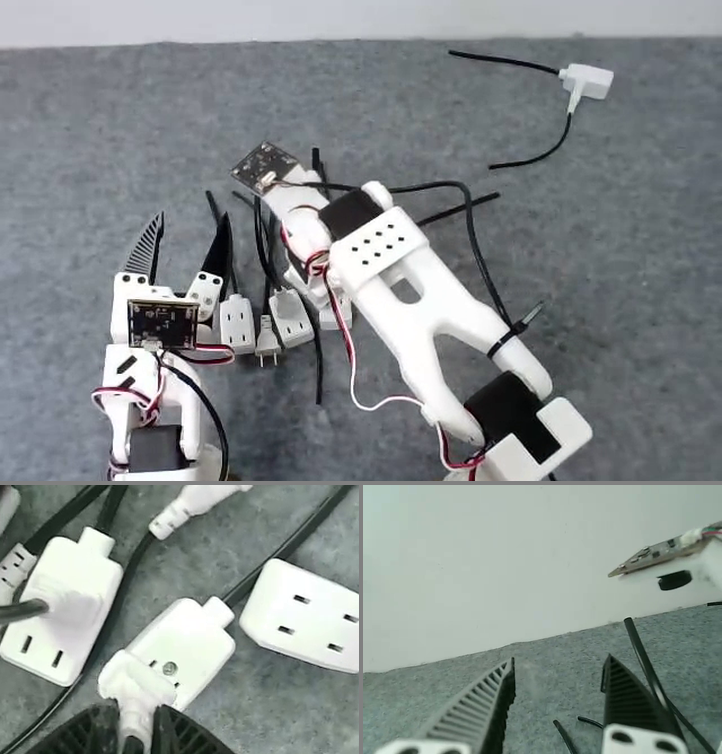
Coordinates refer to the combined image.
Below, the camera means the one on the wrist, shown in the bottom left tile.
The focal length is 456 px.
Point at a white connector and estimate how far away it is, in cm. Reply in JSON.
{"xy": [172, 649], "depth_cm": 16.8}
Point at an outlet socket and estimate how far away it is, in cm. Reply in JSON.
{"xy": [314, 617], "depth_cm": 16.3}
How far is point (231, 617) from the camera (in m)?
0.173
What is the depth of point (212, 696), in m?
0.192
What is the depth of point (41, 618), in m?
0.161
